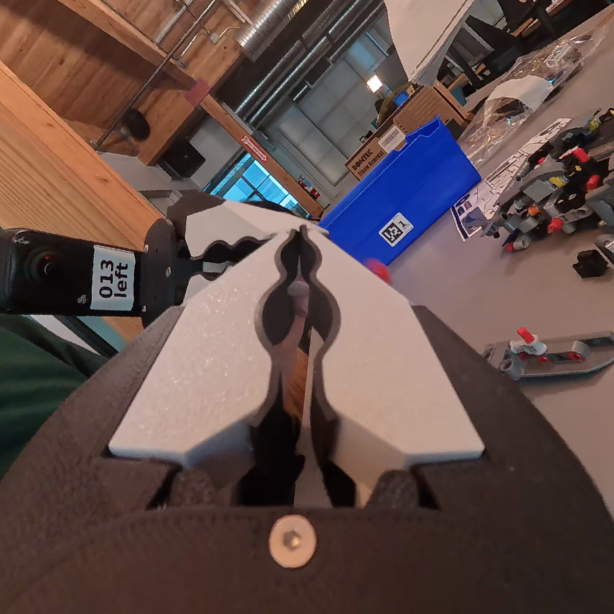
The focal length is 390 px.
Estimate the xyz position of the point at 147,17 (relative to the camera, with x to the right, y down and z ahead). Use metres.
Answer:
(-1.657, -3.012, 3.752)

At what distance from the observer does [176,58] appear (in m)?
4.503

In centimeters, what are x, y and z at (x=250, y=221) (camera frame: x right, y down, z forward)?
(-2.5, -3.9, 17.1)

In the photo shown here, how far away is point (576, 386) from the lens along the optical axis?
0.188m

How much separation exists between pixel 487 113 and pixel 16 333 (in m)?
0.640

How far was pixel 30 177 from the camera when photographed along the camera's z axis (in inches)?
26.26

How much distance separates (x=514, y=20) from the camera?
2554mm

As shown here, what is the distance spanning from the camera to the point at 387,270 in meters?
0.538

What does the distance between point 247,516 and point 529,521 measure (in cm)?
3.9

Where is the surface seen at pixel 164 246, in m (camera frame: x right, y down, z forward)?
(-0.087, -0.038, 0.234)

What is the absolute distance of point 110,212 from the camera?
689 millimetres

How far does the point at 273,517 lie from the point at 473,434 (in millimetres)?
36

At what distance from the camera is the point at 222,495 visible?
76 mm

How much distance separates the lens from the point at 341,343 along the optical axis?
3.38 inches

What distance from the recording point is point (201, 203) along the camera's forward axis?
0.208 metres
